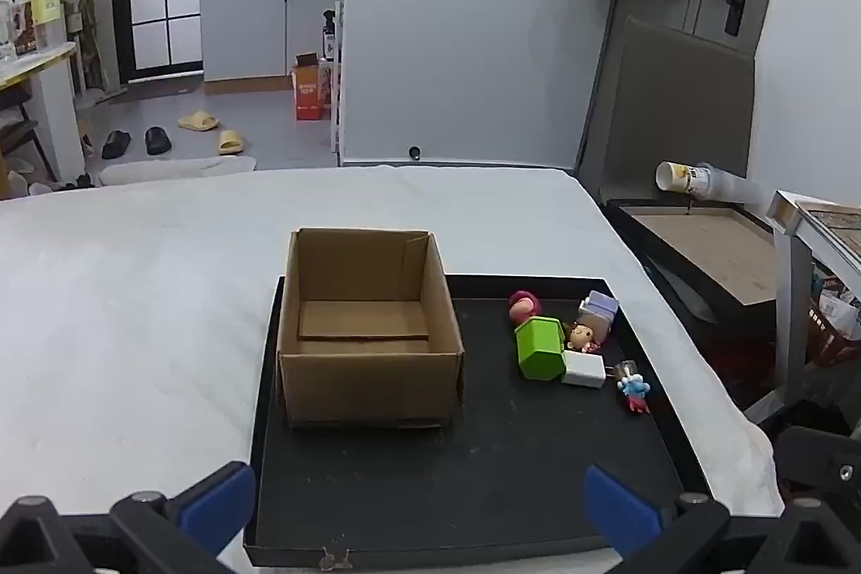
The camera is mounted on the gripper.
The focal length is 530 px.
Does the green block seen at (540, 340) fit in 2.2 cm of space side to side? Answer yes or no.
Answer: no
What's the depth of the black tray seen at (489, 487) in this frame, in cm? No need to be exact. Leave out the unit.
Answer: 44
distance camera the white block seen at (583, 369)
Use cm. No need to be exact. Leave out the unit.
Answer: 53
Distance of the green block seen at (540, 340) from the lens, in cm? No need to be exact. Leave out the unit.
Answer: 51
